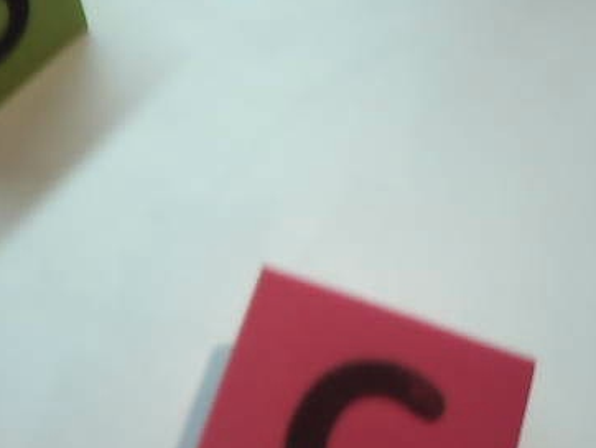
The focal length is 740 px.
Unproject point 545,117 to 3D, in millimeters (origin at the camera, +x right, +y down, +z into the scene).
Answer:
(68, -29, 206)

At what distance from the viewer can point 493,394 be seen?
0.407 feet

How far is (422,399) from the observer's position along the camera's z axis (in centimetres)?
12.3

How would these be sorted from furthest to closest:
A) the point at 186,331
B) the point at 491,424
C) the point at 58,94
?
the point at 58,94 > the point at 186,331 > the point at 491,424

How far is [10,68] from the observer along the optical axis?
186mm

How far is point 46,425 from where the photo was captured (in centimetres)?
16.4

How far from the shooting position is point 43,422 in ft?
0.54

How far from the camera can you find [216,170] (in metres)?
0.19

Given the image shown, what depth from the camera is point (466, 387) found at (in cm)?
12.4

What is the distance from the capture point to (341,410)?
12.0cm

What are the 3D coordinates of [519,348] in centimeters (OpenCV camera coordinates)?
(5.4, 3.0, 17.9)

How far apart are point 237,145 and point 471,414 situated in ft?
0.32

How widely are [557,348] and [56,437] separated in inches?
4.69

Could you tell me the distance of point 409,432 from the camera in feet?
0.39

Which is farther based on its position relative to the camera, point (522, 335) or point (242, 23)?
point (242, 23)

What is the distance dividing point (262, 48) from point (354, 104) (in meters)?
0.03

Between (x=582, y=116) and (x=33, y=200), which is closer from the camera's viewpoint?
(x=33, y=200)

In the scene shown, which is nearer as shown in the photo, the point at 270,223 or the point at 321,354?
the point at 321,354

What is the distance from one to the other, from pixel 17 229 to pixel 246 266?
5.4cm

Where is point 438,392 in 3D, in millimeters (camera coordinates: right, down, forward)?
(24, 28, 123)

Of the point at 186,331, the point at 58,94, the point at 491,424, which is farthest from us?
the point at 58,94

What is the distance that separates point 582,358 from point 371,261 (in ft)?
0.19

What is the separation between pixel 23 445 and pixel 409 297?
0.309 ft
